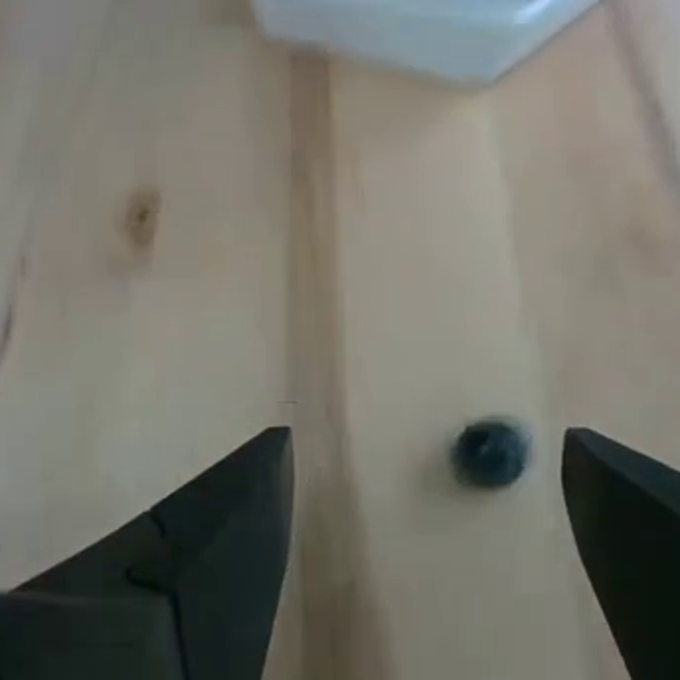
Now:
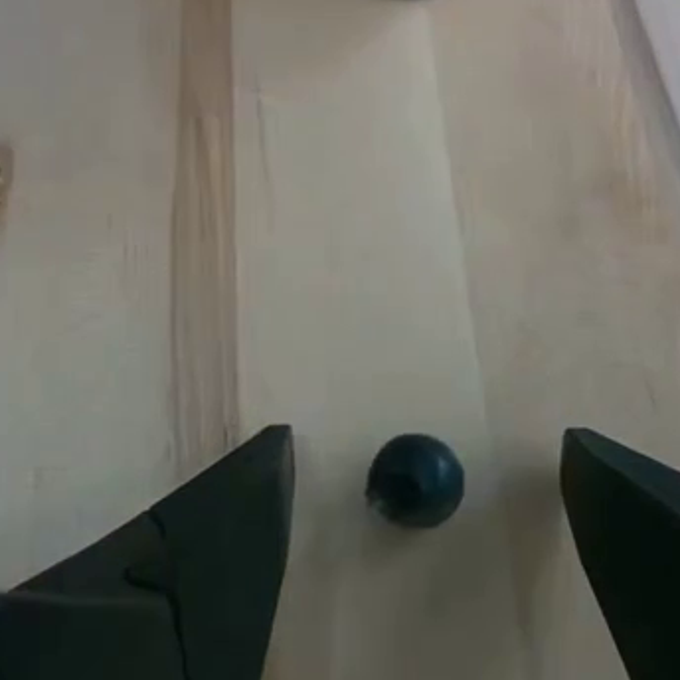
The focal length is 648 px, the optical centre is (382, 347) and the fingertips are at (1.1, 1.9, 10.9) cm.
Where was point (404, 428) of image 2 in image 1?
[478, 416]
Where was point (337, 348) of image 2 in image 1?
[421, 354]
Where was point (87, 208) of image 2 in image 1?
[220, 245]
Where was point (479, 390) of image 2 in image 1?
[533, 390]
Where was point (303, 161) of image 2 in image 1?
[392, 213]
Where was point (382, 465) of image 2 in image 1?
[462, 443]
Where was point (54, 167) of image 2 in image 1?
[193, 211]
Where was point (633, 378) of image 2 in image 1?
[659, 386]
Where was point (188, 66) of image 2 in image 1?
[298, 137]
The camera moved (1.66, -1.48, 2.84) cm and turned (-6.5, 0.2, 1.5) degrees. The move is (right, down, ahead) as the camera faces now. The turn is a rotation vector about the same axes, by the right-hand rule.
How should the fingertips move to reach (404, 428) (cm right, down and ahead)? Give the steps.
Match in image 1: (478, 416)
Lens distortion: small
With the camera's turn undone = (478, 416) rotated by (6.5, -0.2, -1.5) degrees = (476, 340)
Shift in y = 340 − 428 = -88 px
Pixels from centre = 340 − 347 = -7 px
Depth = (focal length × move down − pixels from centre × move ahead) / shift = (648 × (-1.48) − (-7) × 2.84) / (-88) = (-959.04 − (-19.88)) / (-88) = -939.16 / (-88) = 10.7 cm
Right of the camera = (x − centre x) × depth / focal length = (404 − 382) × 10.7 / 648 = 0.4 cm
Down from the camera = (y − centre y) × depth / focal length = (428 − 347) × 10.7 / 648 = 1.3 cm
From the fingertips = (right, down, depth) − fingertips = (0.4, 1.3, 10.7) − (1.1, 1.9, 10.9) = (-0.7, -0.6, -0.2) cm
Between the fingers? yes
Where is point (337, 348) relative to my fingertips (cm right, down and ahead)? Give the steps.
Match in image 1: (421, 354)
Lens distortion: small
With the camera's turn undone = (421, 354) rotated by (6.5, -0.2, -1.5) degrees = (418, 279)
Shift in x = 418 − 337 = 81 px
Pixels from centre = 418 − 382 = 36 px
Depth = (focal length × move right − pixels from centre × move ahead) / shift = (648 × 1.66 − 36 × 2.84) / 81 = (1075.68 − 102.24) / 81 = 973.44 / 81 = 12.0 cm
Right of the camera = (x − centre x) × depth / focal length = (337 − 382) × 12.0 / 648 = -0.8 cm
Down from the camera = (y − centre y) × depth / focal length = (348 − 347) × 12.0 / 648 = 0.0 cm
From the fingertips = (right, down, depth) − fingertips = (-0.8, 0.0, 12.0) − (1.1, 1.9, 10.9) = (-1.9, -1.9, 1.1) cm
Between the fingers? no
